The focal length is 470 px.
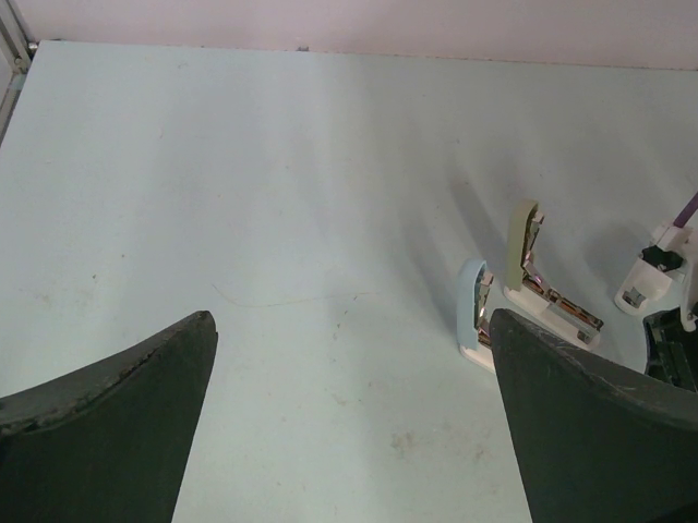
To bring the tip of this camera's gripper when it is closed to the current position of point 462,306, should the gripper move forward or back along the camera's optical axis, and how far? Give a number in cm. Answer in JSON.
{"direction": "forward", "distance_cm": 25.0}

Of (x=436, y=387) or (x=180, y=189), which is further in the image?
(x=180, y=189)

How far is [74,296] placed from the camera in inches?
17.09

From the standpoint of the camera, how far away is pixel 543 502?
0.106m

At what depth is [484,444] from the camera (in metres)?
0.404

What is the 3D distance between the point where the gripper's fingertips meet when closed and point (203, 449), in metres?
0.289

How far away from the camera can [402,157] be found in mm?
575

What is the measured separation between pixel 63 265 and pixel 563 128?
24.90 inches

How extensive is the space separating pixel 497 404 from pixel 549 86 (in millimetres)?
505

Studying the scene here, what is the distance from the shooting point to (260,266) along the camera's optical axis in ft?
1.544

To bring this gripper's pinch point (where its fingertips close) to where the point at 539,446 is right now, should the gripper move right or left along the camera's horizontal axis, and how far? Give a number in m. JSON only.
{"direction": "right", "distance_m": 0.044}

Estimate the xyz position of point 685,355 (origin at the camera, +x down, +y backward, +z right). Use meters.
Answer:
(0.068, -0.329, 0.243)

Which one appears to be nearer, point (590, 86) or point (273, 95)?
point (273, 95)

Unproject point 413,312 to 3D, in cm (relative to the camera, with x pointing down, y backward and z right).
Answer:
(5.0, -46.4, 6.5)

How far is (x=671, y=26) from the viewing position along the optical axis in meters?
0.714

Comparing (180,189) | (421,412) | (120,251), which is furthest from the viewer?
(180,189)

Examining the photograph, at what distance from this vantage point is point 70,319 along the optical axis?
42.2cm

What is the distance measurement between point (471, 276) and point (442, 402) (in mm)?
128

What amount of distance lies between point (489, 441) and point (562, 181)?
0.351 metres

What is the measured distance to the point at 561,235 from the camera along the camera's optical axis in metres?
0.540

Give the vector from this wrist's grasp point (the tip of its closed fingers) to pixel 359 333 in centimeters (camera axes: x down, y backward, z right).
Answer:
(5.1, -29.5, 0.9)

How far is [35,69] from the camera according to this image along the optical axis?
584mm

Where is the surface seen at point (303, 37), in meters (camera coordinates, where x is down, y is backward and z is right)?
(-0.314, -0.657, -0.063)

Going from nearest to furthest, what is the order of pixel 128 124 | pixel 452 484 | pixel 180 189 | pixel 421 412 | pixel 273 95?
pixel 452 484 → pixel 421 412 → pixel 180 189 → pixel 128 124 → pixel 273 95

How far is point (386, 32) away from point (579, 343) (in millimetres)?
489

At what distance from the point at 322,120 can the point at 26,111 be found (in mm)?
343

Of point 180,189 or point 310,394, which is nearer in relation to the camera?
point 310,394
